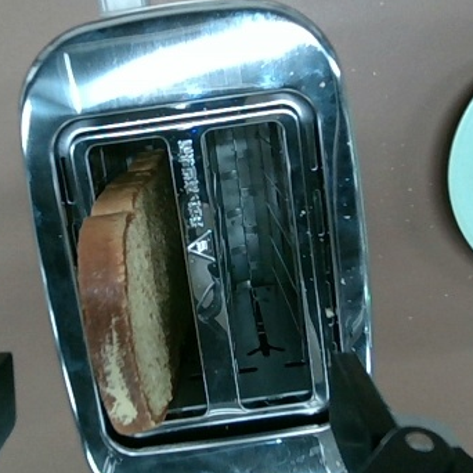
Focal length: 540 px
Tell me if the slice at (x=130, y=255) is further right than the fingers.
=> Nope
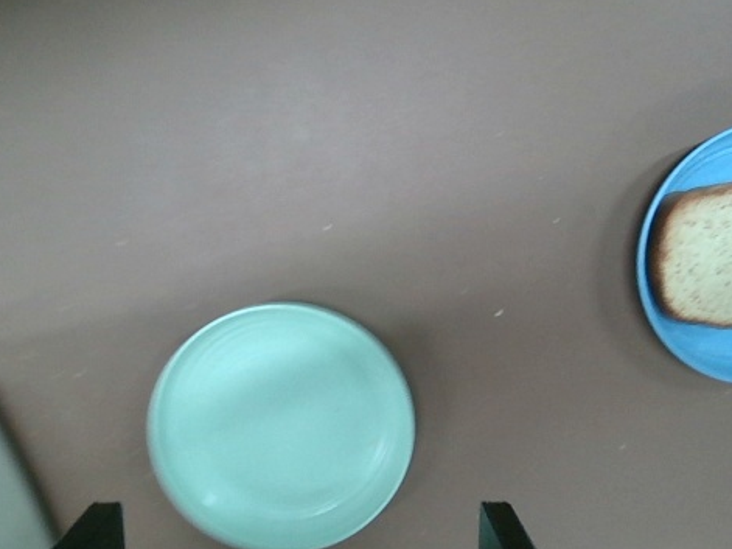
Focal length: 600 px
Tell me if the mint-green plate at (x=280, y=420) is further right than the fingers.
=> Nope
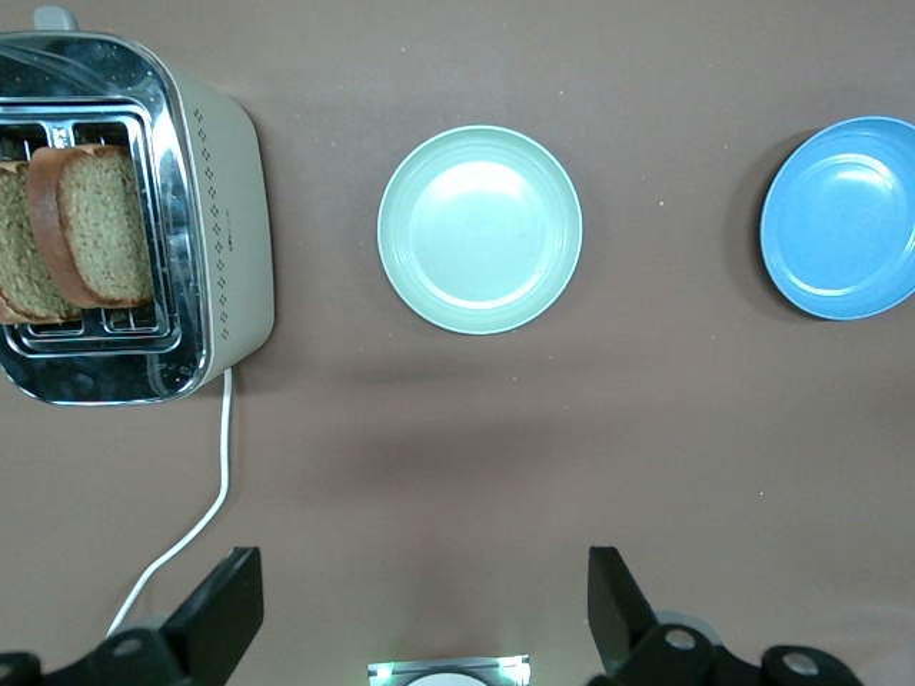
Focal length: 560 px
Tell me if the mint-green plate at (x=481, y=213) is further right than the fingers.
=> Yep
